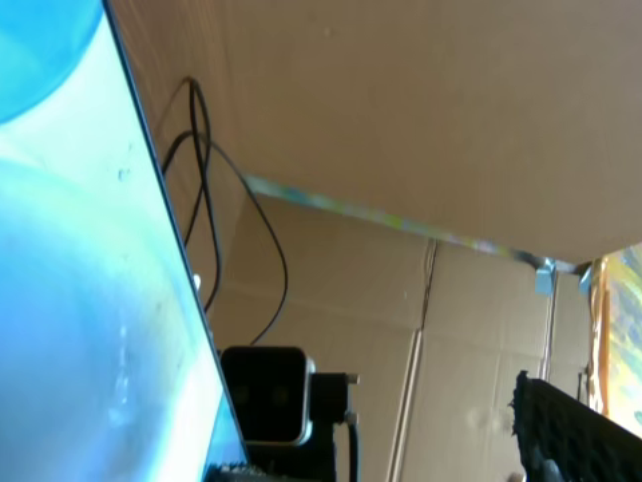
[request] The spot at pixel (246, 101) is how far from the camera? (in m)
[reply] The estimated depth of the spot at pixel (246, 101) from the camera is 0.624 metres.
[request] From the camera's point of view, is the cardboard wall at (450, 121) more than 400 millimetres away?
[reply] yes
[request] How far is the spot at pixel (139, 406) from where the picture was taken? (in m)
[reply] Along the camera's viewing axis, the spot at pixel (139, 406) is 0.069 metres out.
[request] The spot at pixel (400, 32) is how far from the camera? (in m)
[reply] The distance between the lens and the spot at pixel (400, 32) is 0.435 metres.
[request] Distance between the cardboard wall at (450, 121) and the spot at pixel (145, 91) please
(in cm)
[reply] The actual distance between the cardboard wall at (450, 121) and the spot at pixel (145, 91) is close to 38.8 centimetres.
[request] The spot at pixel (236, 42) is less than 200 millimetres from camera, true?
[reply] no
